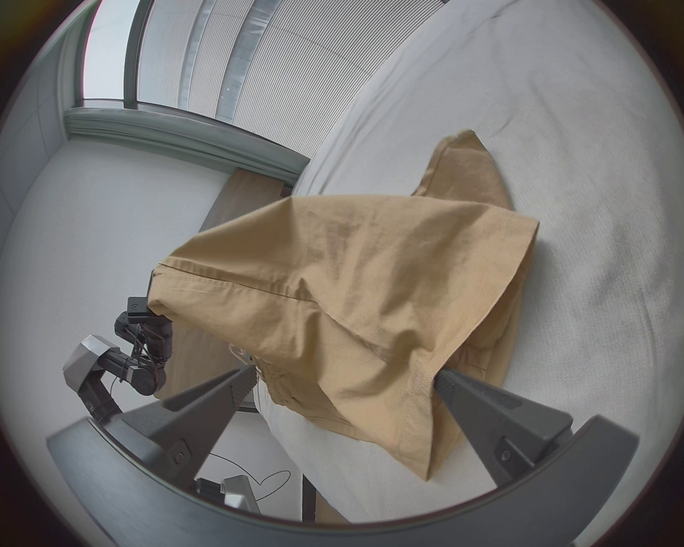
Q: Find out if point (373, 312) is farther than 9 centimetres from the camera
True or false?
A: True
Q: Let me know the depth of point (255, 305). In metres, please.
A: 0.205 metres
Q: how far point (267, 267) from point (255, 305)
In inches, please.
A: 1.9 inches
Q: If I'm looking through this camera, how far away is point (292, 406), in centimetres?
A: 26.1 centimetres
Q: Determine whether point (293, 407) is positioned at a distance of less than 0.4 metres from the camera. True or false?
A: True
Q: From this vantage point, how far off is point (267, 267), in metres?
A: 0.219 metres
